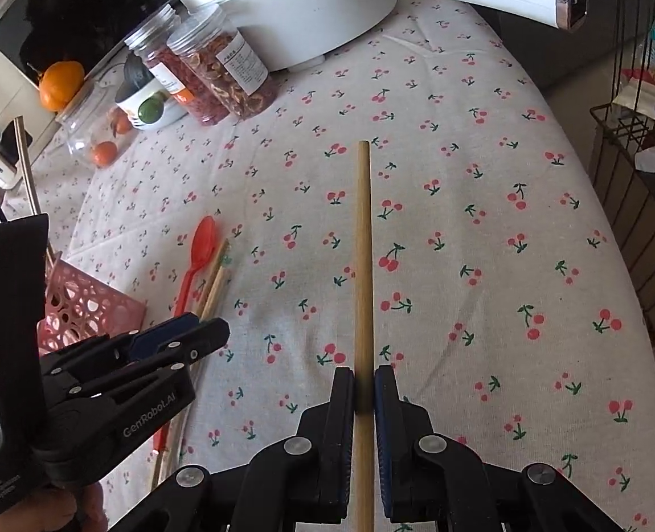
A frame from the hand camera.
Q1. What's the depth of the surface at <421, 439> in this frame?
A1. Approx. 7.6 centimetres.

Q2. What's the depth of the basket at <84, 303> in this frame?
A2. Approx. 22.7 centimetres.

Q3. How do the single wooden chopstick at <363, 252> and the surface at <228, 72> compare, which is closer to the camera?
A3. The single wooden chopstick at <363, 252>.

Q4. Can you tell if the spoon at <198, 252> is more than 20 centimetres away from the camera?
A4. Yep.

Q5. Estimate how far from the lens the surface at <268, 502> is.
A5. Approx. 5.9 centimetres.

